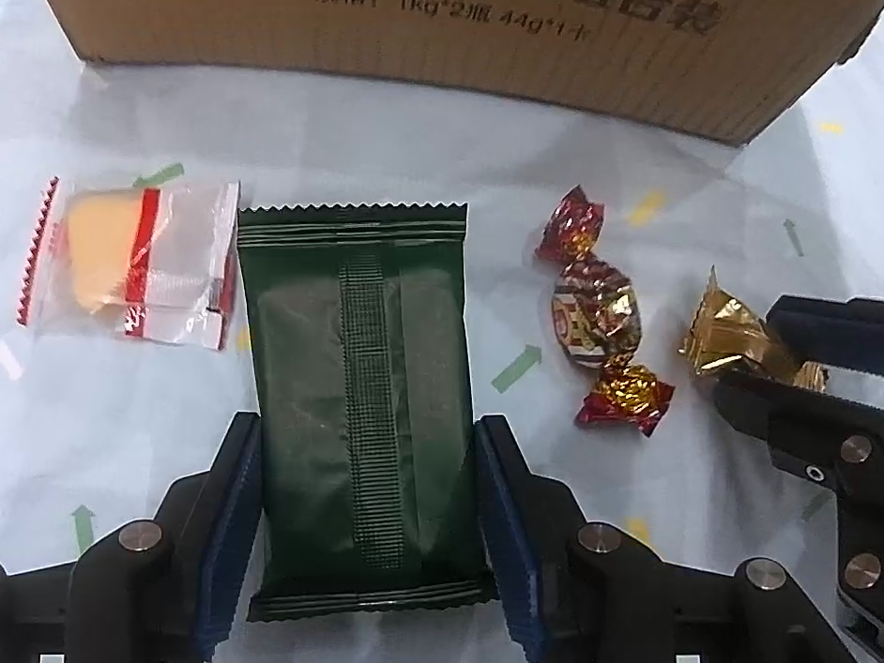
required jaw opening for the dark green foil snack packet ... 4.4 centimeters.
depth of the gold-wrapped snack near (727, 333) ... 12.2 centimeters.
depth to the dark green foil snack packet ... 12.5 centimeters.
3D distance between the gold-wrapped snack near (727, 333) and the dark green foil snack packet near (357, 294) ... 9.1 centimeters.
